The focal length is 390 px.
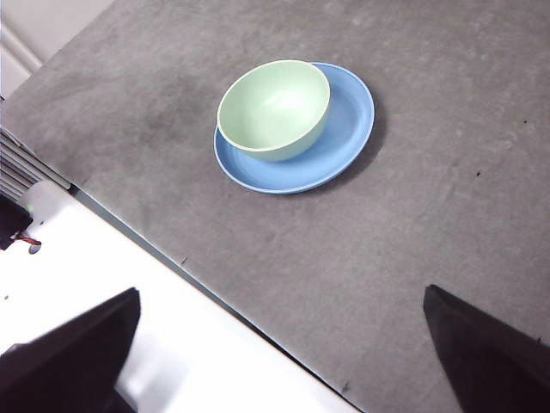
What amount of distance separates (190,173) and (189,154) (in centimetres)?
3.2

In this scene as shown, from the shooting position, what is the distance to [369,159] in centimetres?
43.9

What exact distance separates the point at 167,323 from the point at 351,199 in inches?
9.28

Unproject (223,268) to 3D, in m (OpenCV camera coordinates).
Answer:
(-0.063, 0.069, 0.423)

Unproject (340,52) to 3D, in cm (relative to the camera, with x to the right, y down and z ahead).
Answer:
(8.1, -21.1, 53.7)

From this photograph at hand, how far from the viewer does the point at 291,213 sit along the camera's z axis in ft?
1.421

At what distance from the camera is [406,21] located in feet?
1.742

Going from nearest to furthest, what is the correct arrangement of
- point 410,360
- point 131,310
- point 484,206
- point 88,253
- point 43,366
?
point 43,366 < point 131,310 < point 410,360 < point 484,206 < point 88,253

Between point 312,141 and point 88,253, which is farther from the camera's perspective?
point 88,253

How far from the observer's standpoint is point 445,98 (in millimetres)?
452

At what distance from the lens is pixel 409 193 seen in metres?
0.406

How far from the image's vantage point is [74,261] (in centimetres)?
47.9

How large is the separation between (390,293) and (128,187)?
1.185ft

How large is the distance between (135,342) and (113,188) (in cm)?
21.8

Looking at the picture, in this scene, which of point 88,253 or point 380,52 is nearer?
point 88,253

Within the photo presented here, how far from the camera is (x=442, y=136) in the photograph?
0.428 m

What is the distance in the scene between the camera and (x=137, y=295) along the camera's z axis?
0.123 m

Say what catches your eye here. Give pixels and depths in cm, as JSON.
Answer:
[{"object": "blue plate", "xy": [345, 129], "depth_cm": 46.2}, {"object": "green bowl", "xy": [273, 108], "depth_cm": 49.9}]
